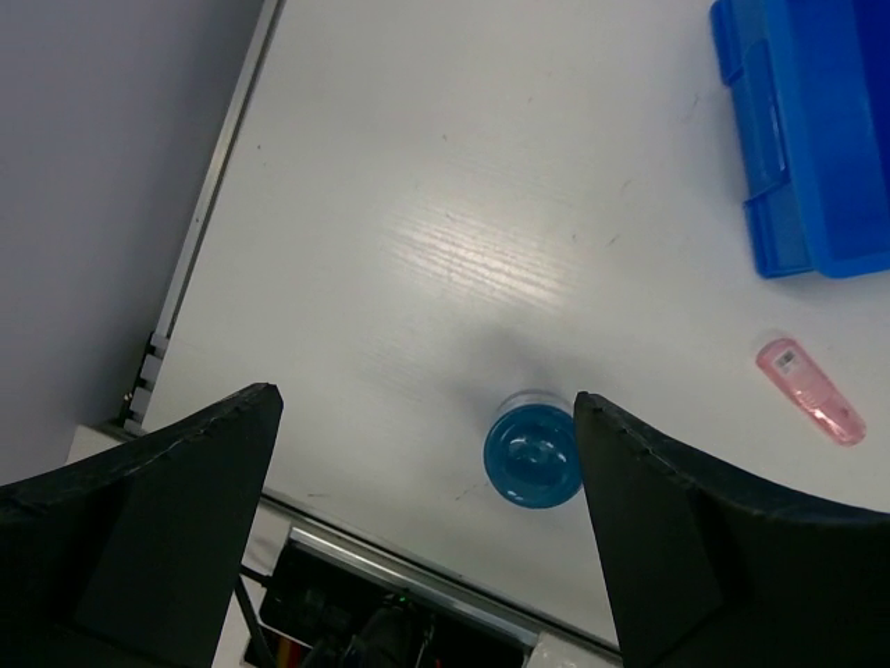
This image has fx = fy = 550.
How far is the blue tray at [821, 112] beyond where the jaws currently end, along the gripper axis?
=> Estimated 26.2 cm.
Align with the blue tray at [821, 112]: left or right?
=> Right, no doubt.
